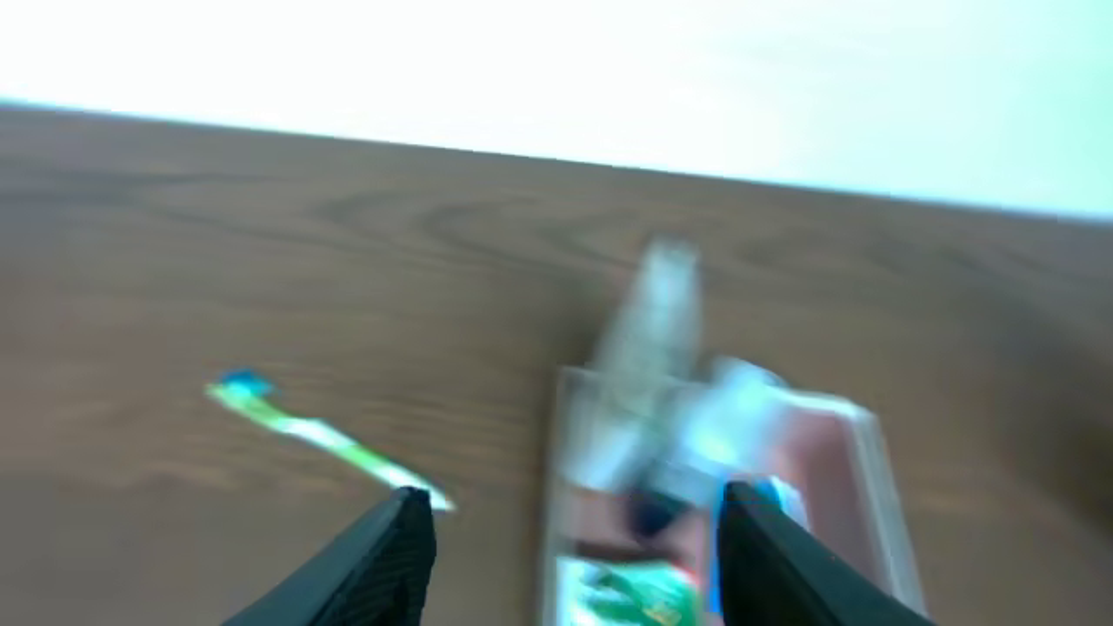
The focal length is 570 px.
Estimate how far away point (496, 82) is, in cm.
51.0
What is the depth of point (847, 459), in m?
0.371
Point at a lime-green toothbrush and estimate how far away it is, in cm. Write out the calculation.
Pixel: (240, 390)
Endpoints: (221, 381), (440, 491)
Size in the image = √((440 − 221)² + (491 − 381)²) = 245 px
Physical size ≈ 18.2 cm
Distance = focal length × physical size / size in the image = 570 × 18.2 / 245 = 42.3 cm
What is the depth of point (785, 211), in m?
0.587
